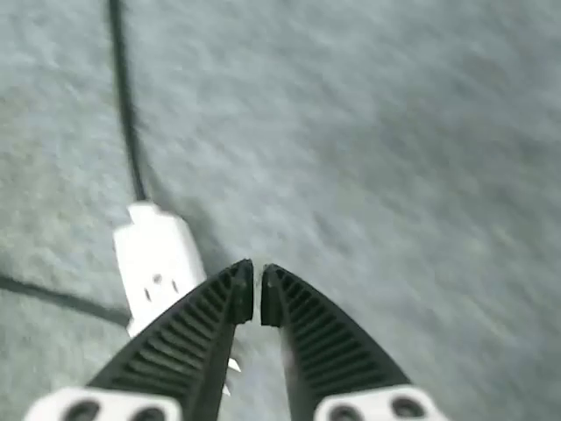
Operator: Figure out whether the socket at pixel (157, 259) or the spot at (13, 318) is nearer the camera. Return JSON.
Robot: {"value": "socket at pixel (157, 259)"}
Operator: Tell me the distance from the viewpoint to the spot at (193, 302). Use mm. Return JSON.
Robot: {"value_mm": 105}
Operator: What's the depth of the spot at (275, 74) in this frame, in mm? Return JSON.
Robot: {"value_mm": 180}
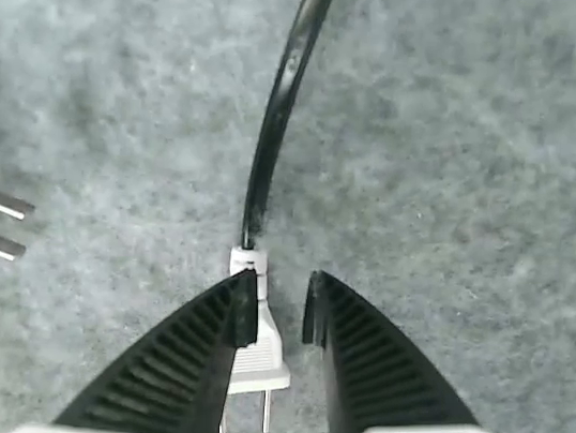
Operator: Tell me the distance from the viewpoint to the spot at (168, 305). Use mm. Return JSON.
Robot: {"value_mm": 139}
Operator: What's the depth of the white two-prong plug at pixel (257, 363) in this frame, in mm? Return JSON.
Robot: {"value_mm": 127}
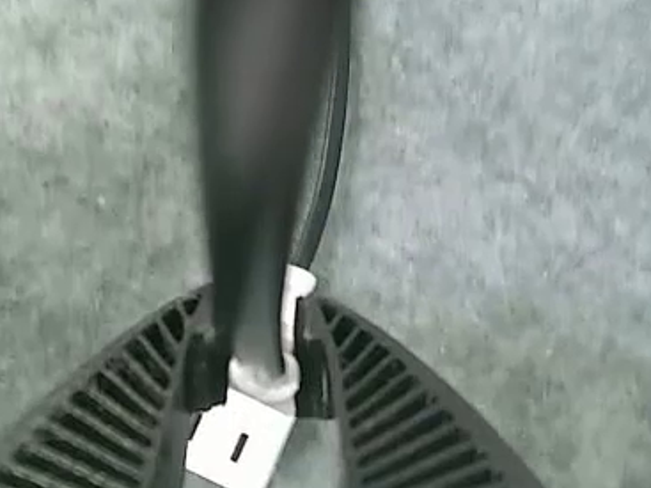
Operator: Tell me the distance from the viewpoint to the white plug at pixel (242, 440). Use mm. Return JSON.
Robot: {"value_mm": 192}
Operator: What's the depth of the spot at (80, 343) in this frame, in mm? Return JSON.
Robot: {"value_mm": 220}
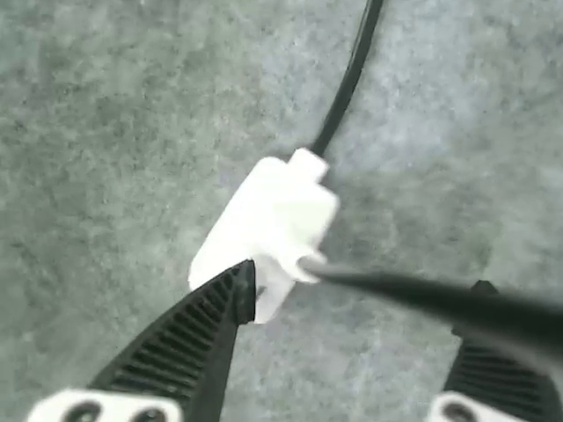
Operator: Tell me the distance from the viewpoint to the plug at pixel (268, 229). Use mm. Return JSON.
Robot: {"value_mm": 126}
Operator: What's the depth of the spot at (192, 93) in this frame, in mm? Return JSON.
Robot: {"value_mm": 137}
